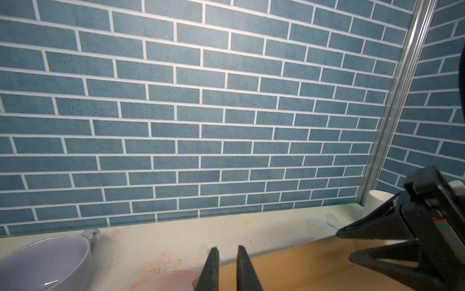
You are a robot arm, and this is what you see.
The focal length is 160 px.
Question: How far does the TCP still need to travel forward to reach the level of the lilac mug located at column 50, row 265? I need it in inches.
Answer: 4.4 in in the pointing direction.

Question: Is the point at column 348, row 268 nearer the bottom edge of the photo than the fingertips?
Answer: Yes.

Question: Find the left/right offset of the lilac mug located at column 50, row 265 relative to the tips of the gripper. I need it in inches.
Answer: Maybe 12.2 in to the left.

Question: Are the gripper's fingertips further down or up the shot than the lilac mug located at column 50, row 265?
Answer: In the shot, the gripper's fingertips appear further up.

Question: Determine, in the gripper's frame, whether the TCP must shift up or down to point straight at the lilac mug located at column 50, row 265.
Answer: It's down in the gripper's frame.

